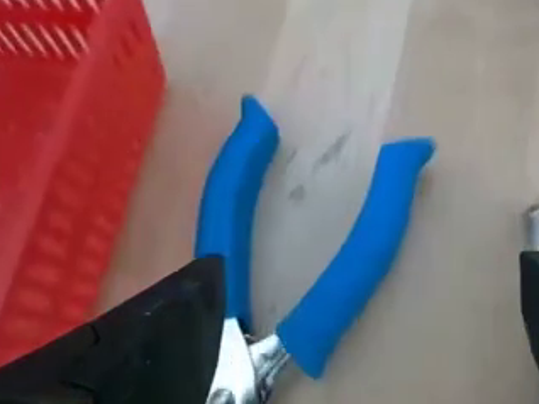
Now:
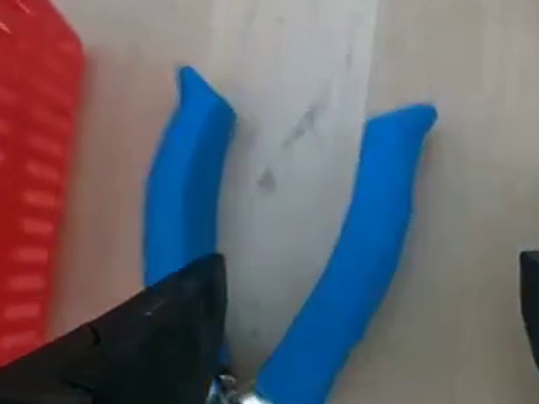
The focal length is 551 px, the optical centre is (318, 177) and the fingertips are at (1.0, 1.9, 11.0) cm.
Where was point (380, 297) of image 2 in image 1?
[379, 281]
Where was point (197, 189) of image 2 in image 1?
[246, 186]
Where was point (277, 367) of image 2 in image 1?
[290, 327]
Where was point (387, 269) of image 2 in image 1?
[385, 261]
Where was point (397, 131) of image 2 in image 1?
[404, 157]
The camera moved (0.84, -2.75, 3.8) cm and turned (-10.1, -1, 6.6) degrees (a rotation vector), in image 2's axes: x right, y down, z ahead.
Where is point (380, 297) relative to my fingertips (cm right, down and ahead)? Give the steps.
In image 1: (379, 281)
Lens distortion: small
Without the rotation = (379, 281) rotated by (10.1, 1, -6.6) degrees = (394, 175)
Disparity in y = 175 - 297 = -122 px
Pixels from centre = 175 - 177 = -2 px
Depth = (focal length * move down - pixels from centre * move ahead) / disparity = (551 * (-2.75) - (-2) * 3.8) / (-122) = (-1515.25 - (-7.6)) / (-122) = -1507.65 / (-122) = 12.4 cm
Right of the camera = (x - centre x) * depth / focal length = (380 - 318) * 12.4 / 551 = 1.4 cm
Down from the camera = (y - centre y) * depth / focal length = (297 - 177) * 12.4 / 551 = 2.7 cm
Offset = (right, down, depth) - fingertips = (1.4, 2.7, 12.4) - (1.0, 1.9, 11.0) = (0.4, 0.8, 1.4) cm
Between the fingers? maybe
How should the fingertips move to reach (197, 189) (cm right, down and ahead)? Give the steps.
In image 1: (246, 186)
Lens distortion: small
Without the rotation = (246, 186) rotated by (10.1, 1, -6.6) degrees = (251, 96)
Disparity in y = 96 - 189 = -93 px
Pixels from centre = 96 - 177 = -81 px
Depth = (focal length * move down - pixels from centre * move ahead) / disparity = (551 * (-2.75) - (-81) * 3.8) / (-93) = (-1515.25 - (-307.8)) / (-93) = -1207.45 / (-93) = 13.0 cm
Right of the camera = (x - centre x) * depth / focal length = (197 - 318) * 13.0 / 551 = -2.9 cm
Down from the camera = (y - centre y) * depth / focal length = (189 - 177) * 13.0 / 551 = 0.3 cm
Offset = (right, down, depth) - fingertips = (-2.9, 0.3, 13.0) - (1.0, 1.9, 11.0) = (-3.9, -1.6, 2.0) cm
Between the fingers? no
